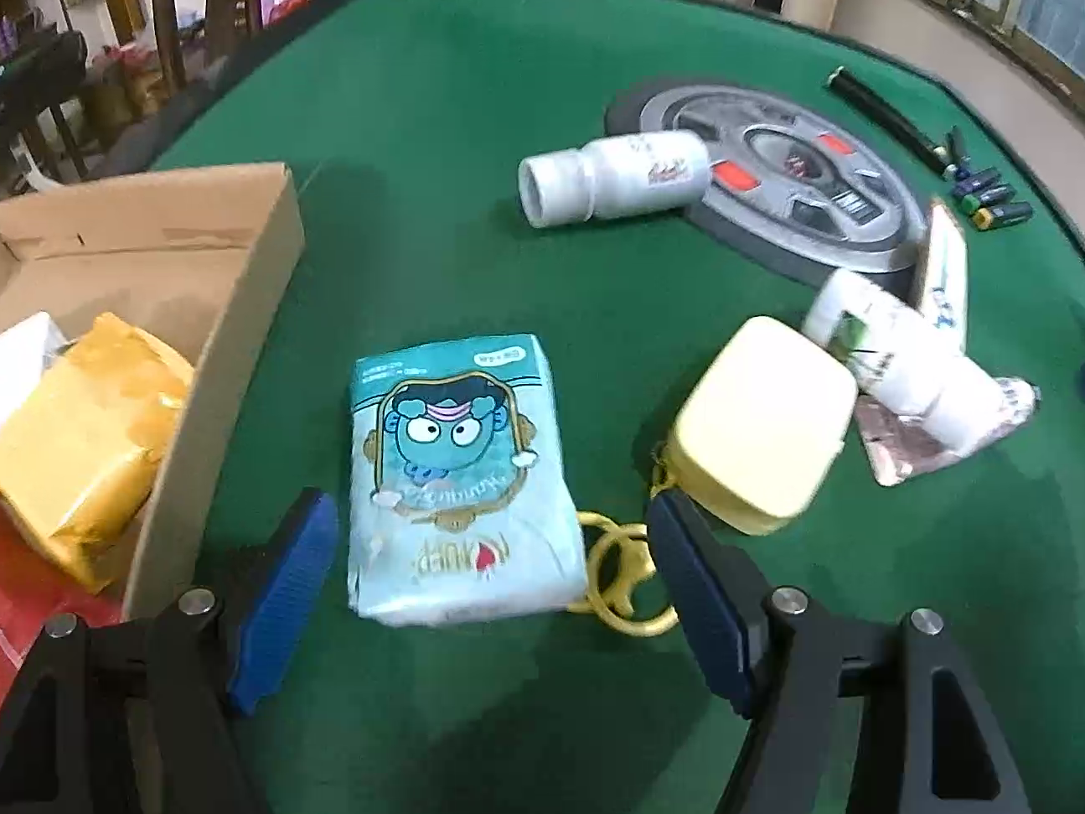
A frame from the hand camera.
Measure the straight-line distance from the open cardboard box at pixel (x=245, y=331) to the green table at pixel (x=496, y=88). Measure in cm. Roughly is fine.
24 cm.
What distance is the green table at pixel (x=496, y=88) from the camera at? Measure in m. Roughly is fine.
0.29 m.
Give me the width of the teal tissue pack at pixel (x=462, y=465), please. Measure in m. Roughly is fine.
0.05 m.
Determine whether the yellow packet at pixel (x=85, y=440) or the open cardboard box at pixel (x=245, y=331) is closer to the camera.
The yellow packet.
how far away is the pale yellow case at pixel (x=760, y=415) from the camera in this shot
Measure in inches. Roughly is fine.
5 in.
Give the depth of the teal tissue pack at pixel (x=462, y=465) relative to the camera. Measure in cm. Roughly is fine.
12 cm.
